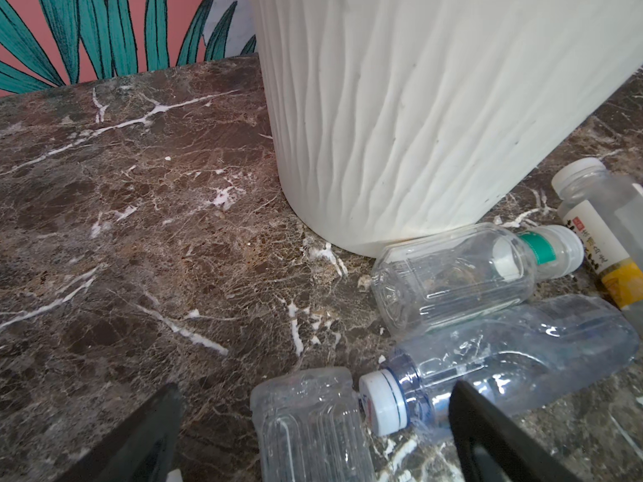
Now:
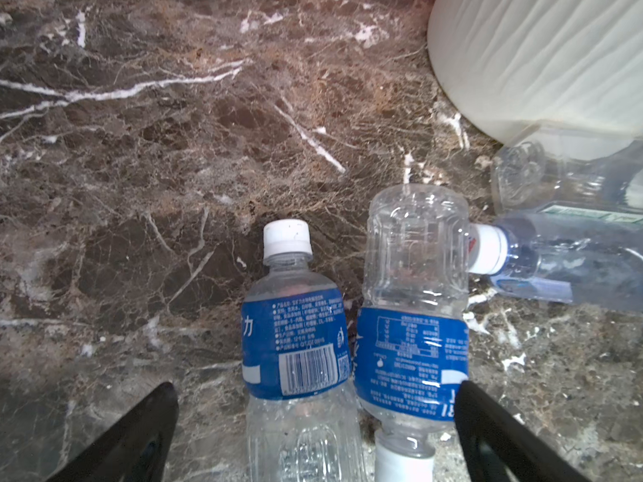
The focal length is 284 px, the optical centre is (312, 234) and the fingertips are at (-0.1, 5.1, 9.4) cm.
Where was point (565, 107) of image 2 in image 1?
[404, 226]
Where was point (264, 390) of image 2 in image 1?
out of view
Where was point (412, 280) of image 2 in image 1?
out of view
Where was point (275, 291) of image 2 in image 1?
out of view
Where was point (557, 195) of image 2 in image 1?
[430, 312]
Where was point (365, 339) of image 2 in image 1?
out of view
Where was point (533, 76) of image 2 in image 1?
[365, 214]
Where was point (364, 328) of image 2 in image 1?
out of view
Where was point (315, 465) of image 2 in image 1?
out of view
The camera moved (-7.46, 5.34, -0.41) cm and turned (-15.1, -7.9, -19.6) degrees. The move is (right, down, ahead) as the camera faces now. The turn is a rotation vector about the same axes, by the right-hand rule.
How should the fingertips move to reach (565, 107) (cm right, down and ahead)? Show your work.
Same point in image 1: (404, 226)
Lens distortion: small
Corrected for the turn = (404, 226) rotated by (15.1, 7.9, 19.6) degrees = (463, 189)
Parallax in x = 463 - 565 = -102 px
Pixels from centre = 463 - 312 = 151 px
Depth = (focal length * move right - pixels from centre * move ahead) / parallax = (284 * (-7.46) - 151 * (-0.41)) / (-102) = (-2118.64 - (-61.91)) / (-102) = -2056.73 / (-102) = 20.2 cm
Right of the camera ~ 18.1 cm
Down from the camera ~ -8.5 cm
From the fingertips = (right, down, depth) - fingertips = (18.1, -8.5, 20.2) - (-0.1, 5.1, 9.4) = (18.2, -13.6, 10.8) cm
If I closed now, would that point be between the fingertips? no
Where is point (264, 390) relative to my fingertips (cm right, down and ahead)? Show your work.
Same point in image 1: out of view, so can't triangulate
Estimated depth ~ 14.1 cm
Right of the camera ~ -2.4 cm
Down from the camera ~ 7.3 cm
From the fingertips = (right, down, depth) - fingertips = (-2.4, 7.3, 14.1) - (-0.1, 5.1, 9.4) = (-2.3, 2.2, 4.7) cm
If I closed now, would that point be between the fingertips? no
